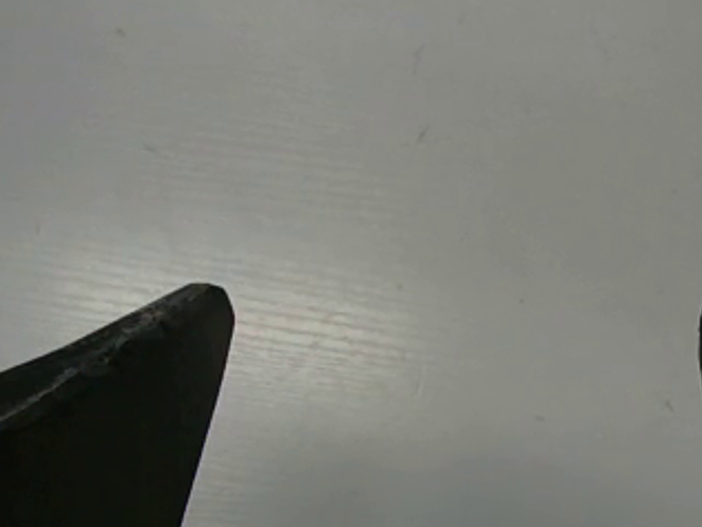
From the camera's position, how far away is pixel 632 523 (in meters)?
0.36

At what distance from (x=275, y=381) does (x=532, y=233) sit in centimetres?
12.8

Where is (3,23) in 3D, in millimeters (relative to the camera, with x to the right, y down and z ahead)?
(-149, -105, 398)

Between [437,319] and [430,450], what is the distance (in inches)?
2.15

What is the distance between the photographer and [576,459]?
367mm

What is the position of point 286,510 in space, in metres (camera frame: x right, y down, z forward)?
(-0.024, 0.099, 0.365)

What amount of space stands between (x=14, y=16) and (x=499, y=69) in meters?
0.21

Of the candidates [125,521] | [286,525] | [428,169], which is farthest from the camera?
[428,169]

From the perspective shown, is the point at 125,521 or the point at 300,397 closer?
the point at 125,521

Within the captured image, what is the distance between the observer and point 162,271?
0.38m

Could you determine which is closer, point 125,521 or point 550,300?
point 125,521

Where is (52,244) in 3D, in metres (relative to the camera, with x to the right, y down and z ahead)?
(-0.121, -0.008, 0.382)

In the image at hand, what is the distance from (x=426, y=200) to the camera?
386 millimetres

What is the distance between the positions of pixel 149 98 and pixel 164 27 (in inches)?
1.33

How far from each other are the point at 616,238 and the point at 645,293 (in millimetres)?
28

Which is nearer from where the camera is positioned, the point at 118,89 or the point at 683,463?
the point at 683,463

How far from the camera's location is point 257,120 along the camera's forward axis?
391 millimetres

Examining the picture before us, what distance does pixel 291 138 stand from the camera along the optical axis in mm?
390

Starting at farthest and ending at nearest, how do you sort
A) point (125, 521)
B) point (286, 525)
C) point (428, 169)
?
point (428, 169) → point (286, 525) → point (125, 521)

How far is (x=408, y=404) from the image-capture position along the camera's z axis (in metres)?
0.37

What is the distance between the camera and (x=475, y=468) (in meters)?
0.37

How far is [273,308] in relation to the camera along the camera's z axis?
0.38 m

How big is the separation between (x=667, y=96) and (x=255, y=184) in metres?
0.20
